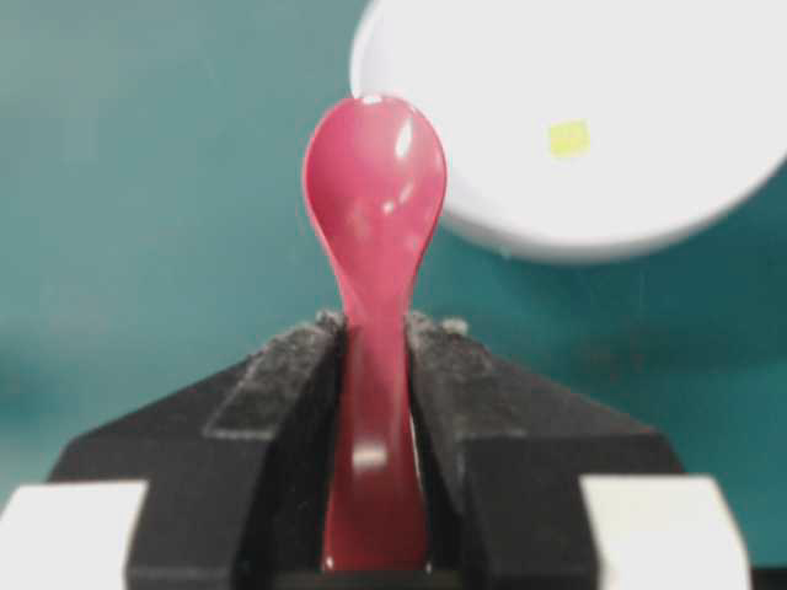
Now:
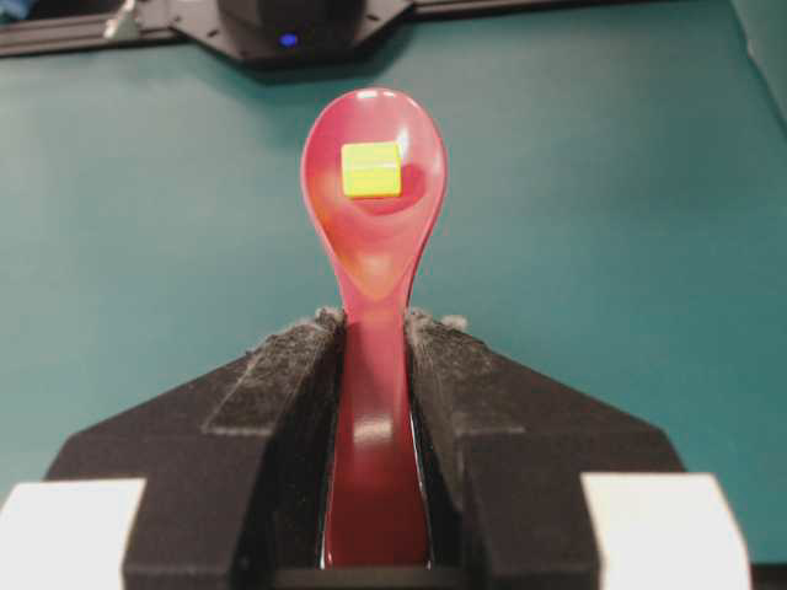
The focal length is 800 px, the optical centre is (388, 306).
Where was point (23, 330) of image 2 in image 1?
[126, 29]
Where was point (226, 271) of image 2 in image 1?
out of view
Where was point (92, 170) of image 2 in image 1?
out of view
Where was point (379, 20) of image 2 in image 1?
out of view
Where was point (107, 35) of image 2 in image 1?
out of view
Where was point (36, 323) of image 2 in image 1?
[139, 22]
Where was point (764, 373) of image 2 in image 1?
out of view
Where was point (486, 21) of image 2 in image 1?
out of view
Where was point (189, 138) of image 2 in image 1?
out of view
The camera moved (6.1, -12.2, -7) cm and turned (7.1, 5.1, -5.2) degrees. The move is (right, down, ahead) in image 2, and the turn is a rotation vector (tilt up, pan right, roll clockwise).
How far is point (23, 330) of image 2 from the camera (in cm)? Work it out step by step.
In image 1: (126, 29)
Lens distortion: small
With the camera's turn undone = (126, 29) rotated by (-7.1, -5.1, 5.2) degrees = (78, 104)
Parallax in y = 104 - 330 = -226 px
Pixels from centre = 104 - 306 = -202 px
Depth = (focal length * move down - pixels from centre * move ahead) / parallax = (800 * (-12.2) - (-202) * (-7)) / (-226) = (-9760 - 1414) / (-226) = -11174 / (-226) = 49.4 cm
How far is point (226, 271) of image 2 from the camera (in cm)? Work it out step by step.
In image 1: out of view, so can't triangulate
Estimated depth: about 51.8 cm
